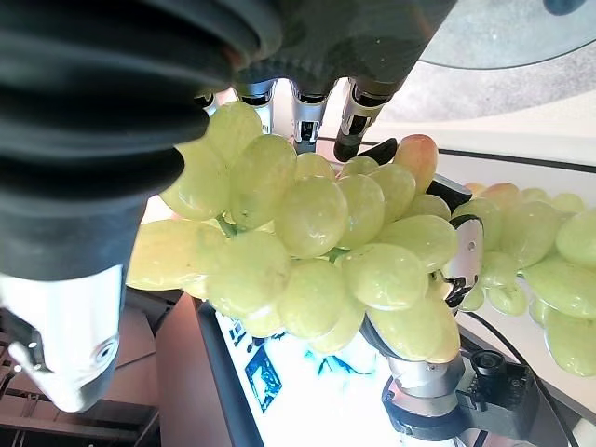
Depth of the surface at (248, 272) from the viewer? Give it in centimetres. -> 9.2 cm
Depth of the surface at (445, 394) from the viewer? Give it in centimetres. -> 27.8 cm
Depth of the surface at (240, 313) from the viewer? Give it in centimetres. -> 9.9 cm
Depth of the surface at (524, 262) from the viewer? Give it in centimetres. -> 17.1 cm
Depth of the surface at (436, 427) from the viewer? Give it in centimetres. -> 28.7 cm
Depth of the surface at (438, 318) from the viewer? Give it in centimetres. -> 13.5 cm
